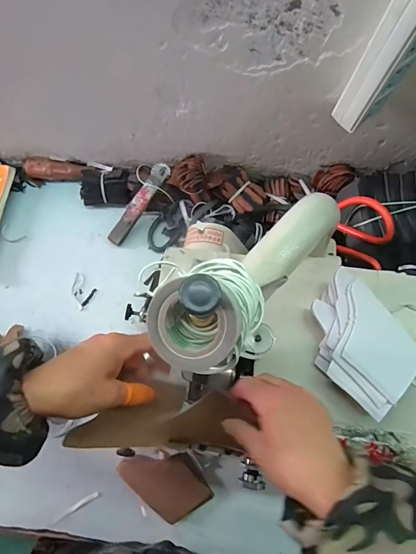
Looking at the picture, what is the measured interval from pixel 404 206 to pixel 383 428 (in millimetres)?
287

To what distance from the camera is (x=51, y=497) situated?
49.5 cm

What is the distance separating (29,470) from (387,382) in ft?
1.48

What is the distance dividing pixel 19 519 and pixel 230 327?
46.5cm

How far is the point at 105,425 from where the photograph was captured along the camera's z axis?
0.36m

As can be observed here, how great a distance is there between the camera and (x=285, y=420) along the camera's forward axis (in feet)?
1.05

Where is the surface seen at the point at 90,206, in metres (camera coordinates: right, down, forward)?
(-0.199, -0.118, 0.640)

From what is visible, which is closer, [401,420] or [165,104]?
[401,420]

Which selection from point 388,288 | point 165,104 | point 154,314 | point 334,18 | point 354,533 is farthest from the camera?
point 165,104

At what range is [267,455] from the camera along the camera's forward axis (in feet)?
1.01

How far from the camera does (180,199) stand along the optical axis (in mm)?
616

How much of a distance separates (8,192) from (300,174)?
0.48 meters

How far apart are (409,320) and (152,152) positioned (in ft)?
1.42

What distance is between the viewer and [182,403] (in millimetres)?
399

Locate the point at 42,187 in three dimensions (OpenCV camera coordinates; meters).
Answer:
(-0.289, -0.156, 0.660)

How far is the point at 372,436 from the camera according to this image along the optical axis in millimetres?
385

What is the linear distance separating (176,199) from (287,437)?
416 millimetres

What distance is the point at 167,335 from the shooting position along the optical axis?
225 mm

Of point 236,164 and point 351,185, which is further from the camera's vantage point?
point 236,164

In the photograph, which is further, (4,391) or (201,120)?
(201,120)

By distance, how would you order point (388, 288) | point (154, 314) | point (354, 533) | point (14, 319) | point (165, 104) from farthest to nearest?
point (14, 319) → point (165, 104) → point (388, 288) → point (354, 533) → point (154, 314)

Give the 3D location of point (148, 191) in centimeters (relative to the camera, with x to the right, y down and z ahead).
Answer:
(-9.3, -13.4, 59.5)

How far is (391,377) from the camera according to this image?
0.37 m
